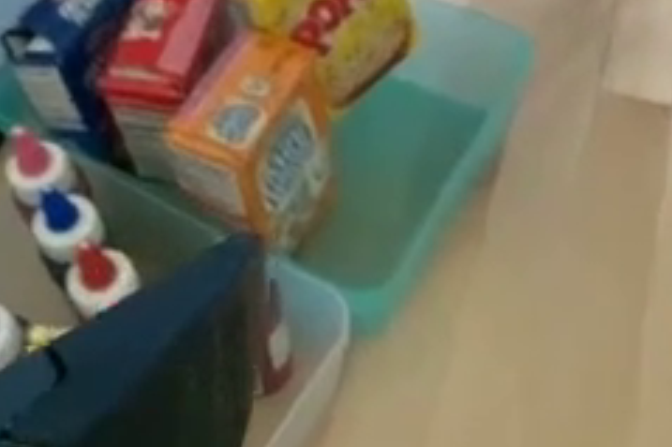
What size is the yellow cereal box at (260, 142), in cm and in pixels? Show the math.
Physical span ≈ 8.3 cm
Edge pixels: (218, 211), (313, 59)
Span in pixels = √((313 − 218)² + (211 − 59)²) = 179 px
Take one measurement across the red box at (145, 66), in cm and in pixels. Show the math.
Physical span ≈ 4.3 cm
Edge pixels: (111, 53), (195, 86)
Span in pixels = √((195 − 111)² + (86 − 53)²) = 90 px
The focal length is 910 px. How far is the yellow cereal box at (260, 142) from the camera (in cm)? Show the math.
Distance from the camera = focal length × physical span ÷ span in pixels = 910 × 8.3 ÷ 179 = 42.2 cm
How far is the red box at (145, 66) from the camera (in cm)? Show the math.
Distance from the camera = focal length × physical span ÷ span in pixels = 910 × 4.3 ÷ 90 = 43.5 cm
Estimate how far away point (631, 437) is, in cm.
43.5
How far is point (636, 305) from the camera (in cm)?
47.9
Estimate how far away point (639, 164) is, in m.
0.534
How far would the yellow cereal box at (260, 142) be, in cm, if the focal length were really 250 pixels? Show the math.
Distance from the camera = focal length × physical span ÷ span in pixels = 250 × 8.3 ÷ 179 = 11.6 cm
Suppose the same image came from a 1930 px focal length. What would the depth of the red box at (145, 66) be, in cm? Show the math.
Distance from the camera = focal length × physical span ÷ span in pixels = 1930 × 4.3 ÷ 90 = 92.2 cm
